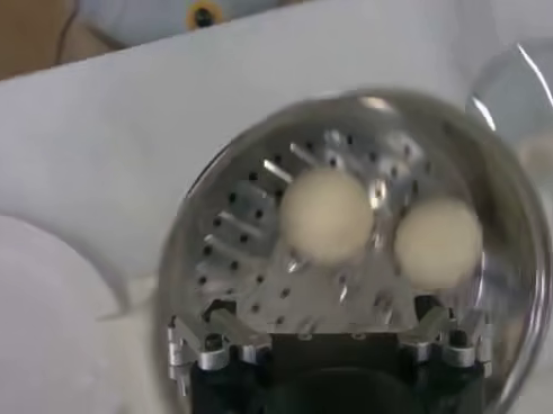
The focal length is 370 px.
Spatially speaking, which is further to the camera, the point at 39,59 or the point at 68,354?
the point at 39,59

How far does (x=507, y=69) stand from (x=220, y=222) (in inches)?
17.45

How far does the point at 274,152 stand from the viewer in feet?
0.951

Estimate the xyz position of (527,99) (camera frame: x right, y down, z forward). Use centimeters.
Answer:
(34.4, -14.7, 48.2)

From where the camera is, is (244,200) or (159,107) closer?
(244,200)

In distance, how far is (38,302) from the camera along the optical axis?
41.2cm

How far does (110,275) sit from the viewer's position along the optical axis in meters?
0.424

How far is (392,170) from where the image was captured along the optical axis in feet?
1.018

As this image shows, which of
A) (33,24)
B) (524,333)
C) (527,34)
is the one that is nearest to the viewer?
(524,333)

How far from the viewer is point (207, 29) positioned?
42.3cm

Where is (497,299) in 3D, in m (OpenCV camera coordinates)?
(0.191, 0.080, 0.306)

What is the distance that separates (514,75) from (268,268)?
435mm

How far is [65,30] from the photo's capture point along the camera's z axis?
0.984 meters

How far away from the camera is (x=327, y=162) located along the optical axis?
0.300m

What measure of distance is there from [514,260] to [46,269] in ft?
1.477

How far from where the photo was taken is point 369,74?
1.477ft

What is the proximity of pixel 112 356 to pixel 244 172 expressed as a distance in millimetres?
282

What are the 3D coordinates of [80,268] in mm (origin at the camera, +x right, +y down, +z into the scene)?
(-205, 64, 407)

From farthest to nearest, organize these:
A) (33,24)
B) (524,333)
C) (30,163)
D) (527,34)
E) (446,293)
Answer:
(33,24), (527,34), (30,163), (446,293), (524,333)

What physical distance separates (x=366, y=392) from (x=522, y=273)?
0.754 feet

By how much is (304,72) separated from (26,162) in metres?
0.312

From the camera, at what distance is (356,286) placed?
1.026 ft

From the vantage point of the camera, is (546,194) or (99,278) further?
(546,194)
